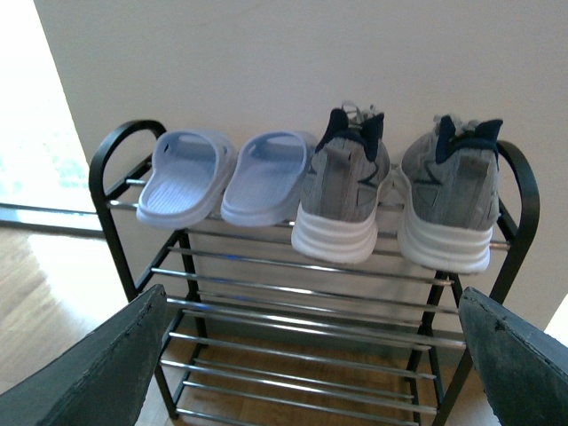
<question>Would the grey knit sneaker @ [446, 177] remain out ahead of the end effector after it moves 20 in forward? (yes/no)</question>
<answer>no</answer>
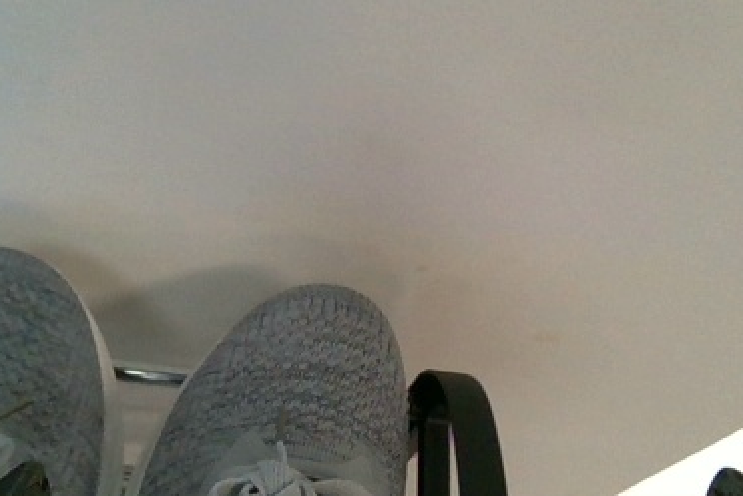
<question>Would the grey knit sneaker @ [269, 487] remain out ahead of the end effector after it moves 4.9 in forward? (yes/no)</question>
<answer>no</answer>
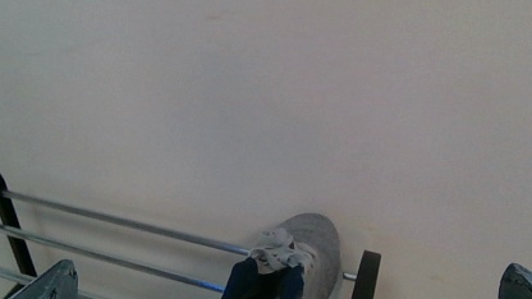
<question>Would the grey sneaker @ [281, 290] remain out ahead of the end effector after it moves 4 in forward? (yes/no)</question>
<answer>yes</answer>
